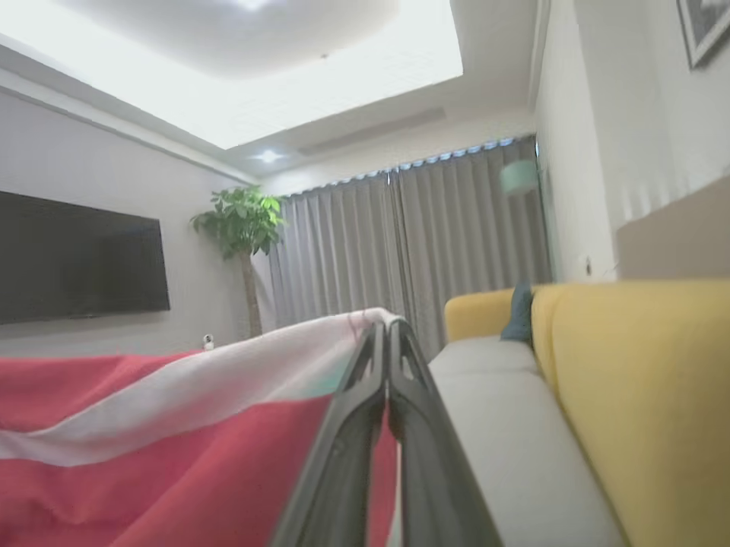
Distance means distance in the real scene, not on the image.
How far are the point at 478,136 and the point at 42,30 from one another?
3.279m

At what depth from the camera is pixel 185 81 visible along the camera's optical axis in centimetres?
274.4

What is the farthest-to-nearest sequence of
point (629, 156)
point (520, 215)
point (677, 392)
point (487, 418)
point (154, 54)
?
point (520, 215) → point (154, 54) → point (629, 156) → point (487, 418) → point (677, 392)

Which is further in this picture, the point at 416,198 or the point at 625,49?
the point at 416,198

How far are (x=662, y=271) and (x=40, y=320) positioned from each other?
2959mm

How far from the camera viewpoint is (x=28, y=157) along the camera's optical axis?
2320 millimetres

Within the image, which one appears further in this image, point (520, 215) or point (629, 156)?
point (520, 215)

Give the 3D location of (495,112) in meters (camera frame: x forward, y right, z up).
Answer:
(3.674, 1.262, 1.551)

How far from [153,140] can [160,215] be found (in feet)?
1.983

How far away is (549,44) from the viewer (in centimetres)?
234.4

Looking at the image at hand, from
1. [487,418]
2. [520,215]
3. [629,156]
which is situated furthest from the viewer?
[520,215]

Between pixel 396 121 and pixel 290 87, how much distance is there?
3.735 feet

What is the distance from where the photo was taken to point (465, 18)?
2.451 m

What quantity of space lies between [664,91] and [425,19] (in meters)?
1.517

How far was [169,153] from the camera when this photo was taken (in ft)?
10.902

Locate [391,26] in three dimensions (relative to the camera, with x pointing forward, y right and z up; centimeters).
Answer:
(247.5, 16.9, 156.3)

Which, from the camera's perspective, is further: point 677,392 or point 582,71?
point 582,71

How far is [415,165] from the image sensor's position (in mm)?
3967

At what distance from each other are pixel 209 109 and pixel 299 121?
2.411 ft

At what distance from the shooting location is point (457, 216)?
3.804m

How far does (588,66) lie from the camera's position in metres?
1.649

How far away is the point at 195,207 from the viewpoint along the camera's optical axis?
3.501 metres

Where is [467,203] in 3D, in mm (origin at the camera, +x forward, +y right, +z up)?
(3780, 1028, 702)
